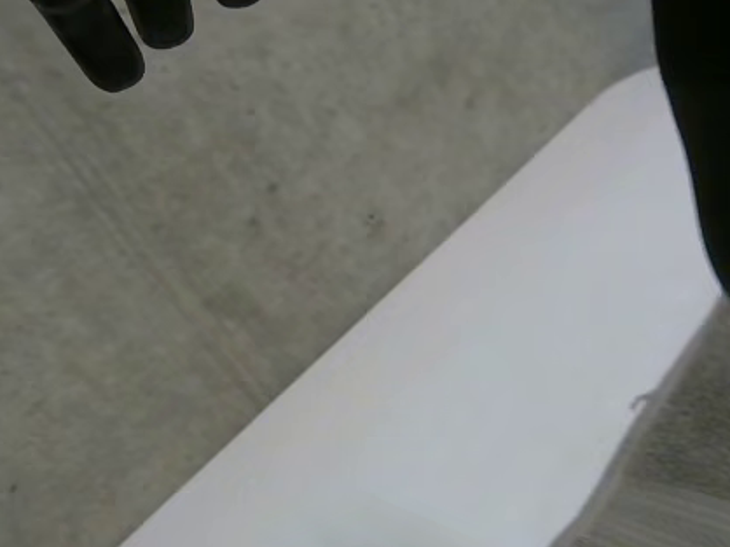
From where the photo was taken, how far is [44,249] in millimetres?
588

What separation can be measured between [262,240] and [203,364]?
13.4 cm

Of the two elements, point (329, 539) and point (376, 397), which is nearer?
point (329, 539)

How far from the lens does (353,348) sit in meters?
0.681

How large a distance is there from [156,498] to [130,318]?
0.546ft

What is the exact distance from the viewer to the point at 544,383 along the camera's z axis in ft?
1.484

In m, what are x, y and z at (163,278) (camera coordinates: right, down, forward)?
(-0.188, 0.005, 0.640)

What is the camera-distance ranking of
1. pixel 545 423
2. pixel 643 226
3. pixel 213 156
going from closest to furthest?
pixel 545 423
pixel 643 226
pixel 213 156

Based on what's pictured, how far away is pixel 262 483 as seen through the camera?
0.557 metres

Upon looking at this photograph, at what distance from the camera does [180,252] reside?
0.648m

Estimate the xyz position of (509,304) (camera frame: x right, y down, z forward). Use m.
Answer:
(0.120, 0.026, 0.571)

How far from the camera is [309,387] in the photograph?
662 mm

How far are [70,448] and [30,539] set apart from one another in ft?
0.258

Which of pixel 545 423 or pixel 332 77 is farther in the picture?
pixel 332 77

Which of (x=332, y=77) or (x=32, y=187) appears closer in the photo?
(x=32, y=187)

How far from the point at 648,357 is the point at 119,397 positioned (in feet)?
1.467

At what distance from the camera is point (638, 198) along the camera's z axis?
597 millimetres

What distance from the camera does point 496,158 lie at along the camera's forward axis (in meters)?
0.840

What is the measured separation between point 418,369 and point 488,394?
0.319 ft

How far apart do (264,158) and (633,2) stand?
623 millimetres

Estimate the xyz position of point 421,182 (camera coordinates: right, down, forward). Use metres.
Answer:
(0.065, -0.105, 0.785)

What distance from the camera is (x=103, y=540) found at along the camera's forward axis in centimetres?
61.1

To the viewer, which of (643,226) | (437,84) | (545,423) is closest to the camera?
(545,423)
